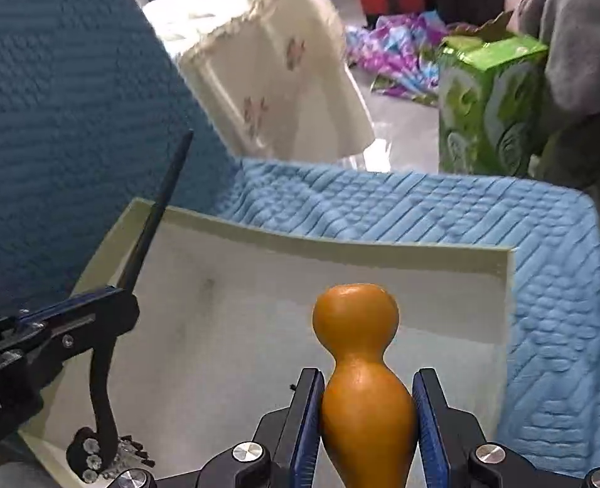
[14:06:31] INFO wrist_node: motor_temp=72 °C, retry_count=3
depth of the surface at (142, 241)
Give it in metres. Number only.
0.162
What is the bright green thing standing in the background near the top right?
It looks like a green cardboard carton with printed pictures on it.
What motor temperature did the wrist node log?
72 °C
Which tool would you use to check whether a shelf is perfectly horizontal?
A spirit level
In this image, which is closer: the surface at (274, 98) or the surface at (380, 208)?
surface at (380, 208)
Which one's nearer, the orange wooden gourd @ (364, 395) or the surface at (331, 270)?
orange wooden gourd @ (364, 395)
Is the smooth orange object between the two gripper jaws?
Yes, it's between them.
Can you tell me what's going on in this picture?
A black gripper holds a smooth, orange, gourd-shaped object over a shallow, pale tray resting on blue quilted fabric. Another dark, jointed mechanism reaches in from the left, near a small cluster of dark and shiny pieces. Cream cloth with a floral design, a colorful fabric and a green carton are in the background.
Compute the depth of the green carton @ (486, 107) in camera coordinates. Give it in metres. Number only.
0.556
